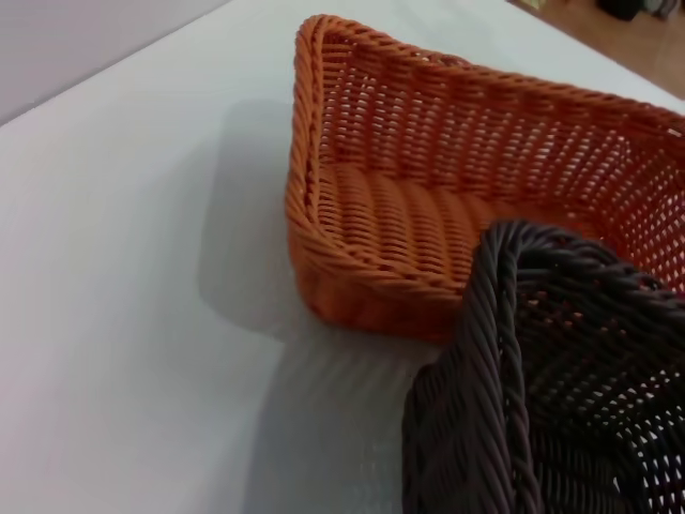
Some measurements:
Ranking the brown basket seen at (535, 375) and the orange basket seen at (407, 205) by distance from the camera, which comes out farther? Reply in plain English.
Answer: Comparing how far the brown basket seen at (535, 375) and the orange basket seen at (407, 205) are from the camera, the farther is the orange basket.
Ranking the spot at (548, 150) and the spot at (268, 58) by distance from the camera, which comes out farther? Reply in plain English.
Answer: Comparing how far the spot at (548, 150) and the spot at (268, 58) are from the camera, the farther is the spot at (268, 58).
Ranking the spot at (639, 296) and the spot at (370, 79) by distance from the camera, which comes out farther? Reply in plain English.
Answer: Comparing how far the spot at (639, 296) and the spot at (370, 79) are from the camera, the farther is the spot at (370, 79).
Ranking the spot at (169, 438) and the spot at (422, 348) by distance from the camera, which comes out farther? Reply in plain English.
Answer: Comparing how far the spot at (169, 438) and the spot at (422, 348) are from the camera, the farther is the spot at (422, 348).
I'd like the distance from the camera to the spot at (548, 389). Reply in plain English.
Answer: The camera sees the spot at (548, 389) at a depth of 359 millimetres.
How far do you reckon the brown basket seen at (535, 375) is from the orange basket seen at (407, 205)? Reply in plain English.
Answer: As the crow flies, the brown basket seen at (535, 375) to the orange basket seen at (407, 205) is 150 millimetres.
